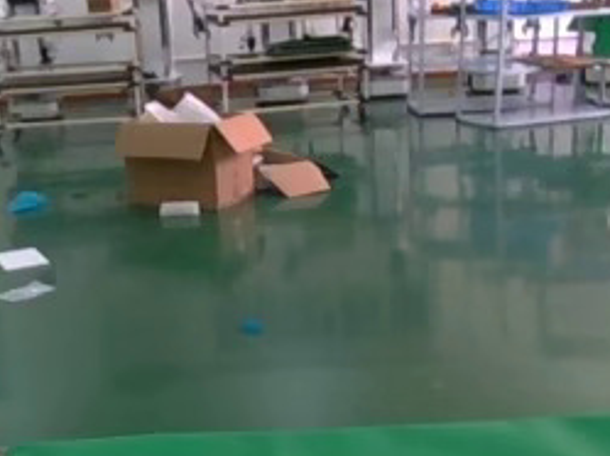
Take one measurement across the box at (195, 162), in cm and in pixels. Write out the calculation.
True size ~ 59.9 cm
Edges: (126, 164), (253, 161)
Size in pixels = sqrt((253 - 126)**2 + (164 - 161)**2) = 127 px
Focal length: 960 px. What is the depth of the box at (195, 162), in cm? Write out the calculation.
Depth = focal length * true size / size in pixels = 960 * 59.9 / 127 = 452.8 cm
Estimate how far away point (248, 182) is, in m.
4.651
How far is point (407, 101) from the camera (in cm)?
708.9
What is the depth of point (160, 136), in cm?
436.0
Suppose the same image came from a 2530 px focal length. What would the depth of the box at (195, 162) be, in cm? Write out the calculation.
Depth = focal length * true size / size in pixels = 2530 * 59.9 / 127 = 1193.3 cm
